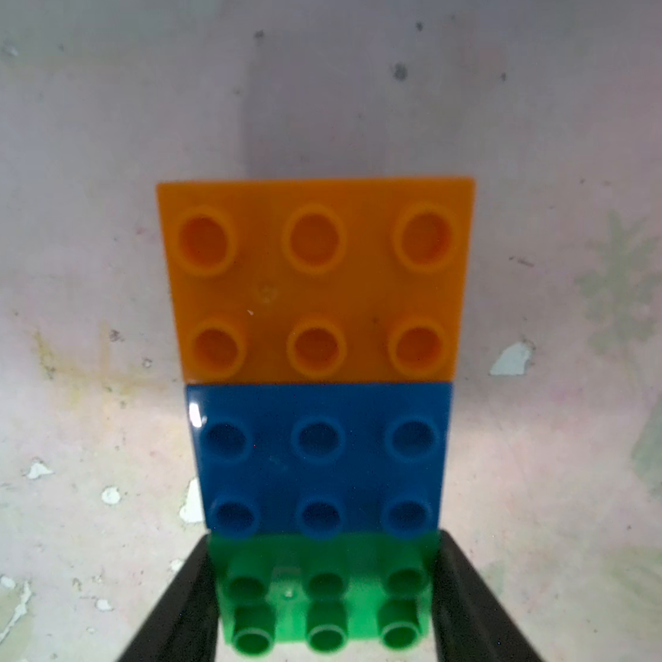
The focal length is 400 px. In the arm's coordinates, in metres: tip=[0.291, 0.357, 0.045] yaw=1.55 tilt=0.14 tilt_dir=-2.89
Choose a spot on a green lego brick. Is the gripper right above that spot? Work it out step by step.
Green lego brick: pixel (323, 594)
Going straight down, the gripper lands at: (317, 548)
Error right in the picture ≈ 0.002 m
Error up in the picture ≈ 0.005 m, after correcting for the viewing angle (in raw pixels, the point is below the landing spot)
Picture right, in the arm's axes = (cos(yaw), sin(yaw)) = (cos(1.55), sin(1.55)) = (0.021, 1.000)
Picture up, in the arm's axes = (-sin(yaw), cos(yaw)) = (-1.000, 0.021)
Move = error right × picture right + error up × picture up = 0.002 × (0.021, 1.000) + 0.005 × (-1.000, 0.021) = (-0.005, 0.002) m
Goal = tip + move = (0.291, 0.357) + (-0.005, 0.002) = (0.286, 0.359) m
Distance to move = √((-0.005)² + 0.002²) = 0.005 m
Lined up (within 0.02 m)? 0.005 < 0.02, so yes
